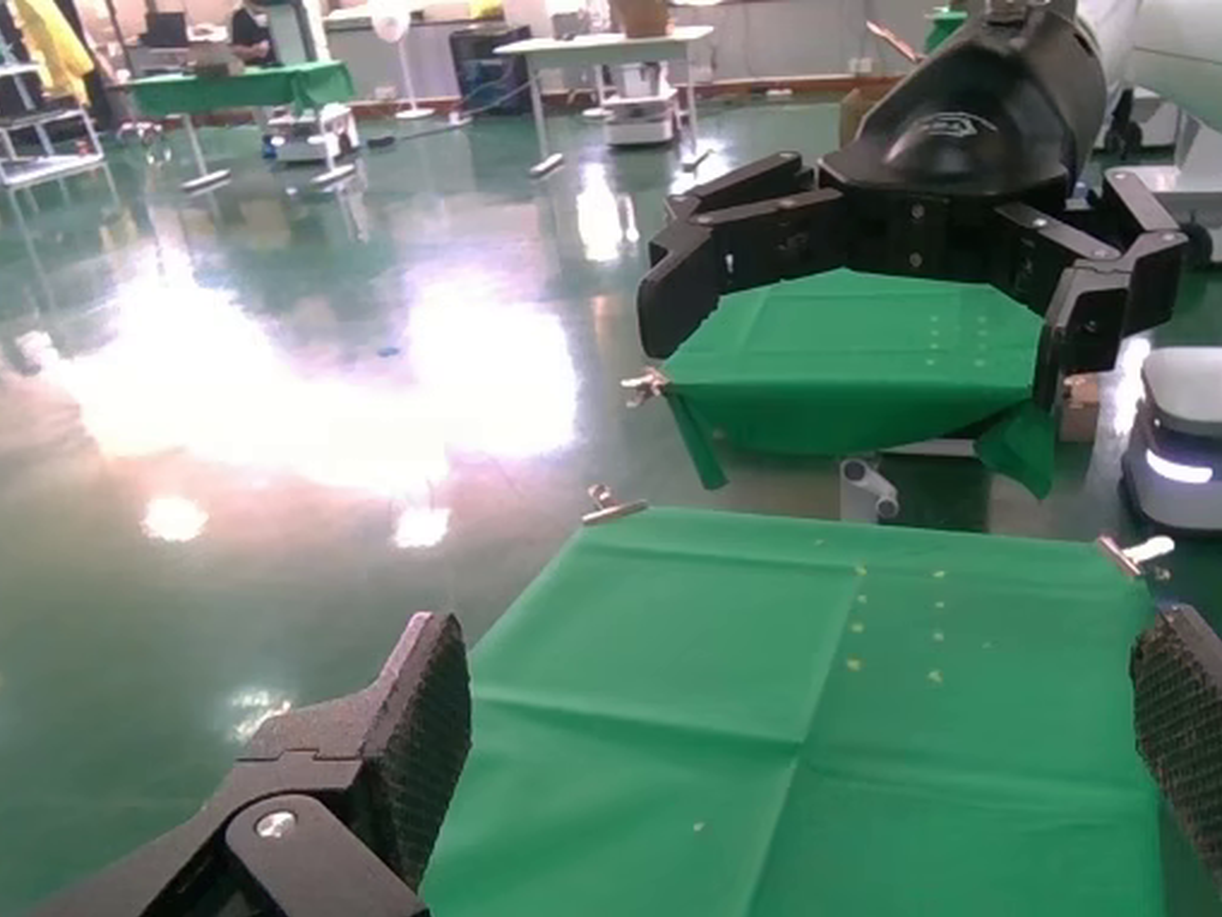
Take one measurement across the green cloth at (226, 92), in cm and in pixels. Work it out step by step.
Actual size ≈ 141.7 cm
Edges: (136, 101), (351, 82)
Size in the image = √((351 − 136)² + (101 − 82)²) = 216 px
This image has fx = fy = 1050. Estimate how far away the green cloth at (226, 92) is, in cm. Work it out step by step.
Depth = focal length × actual size / size in the image = 1050 × 141.7 / 216 = 688.8 cm
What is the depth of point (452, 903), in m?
0.711
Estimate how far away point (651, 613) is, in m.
0.999
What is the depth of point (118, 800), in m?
1.958
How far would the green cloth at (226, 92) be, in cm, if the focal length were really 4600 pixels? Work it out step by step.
Depth = focal length × actual size / size in the image = 4600 × 141.7 / 216 = 3017.7 cm
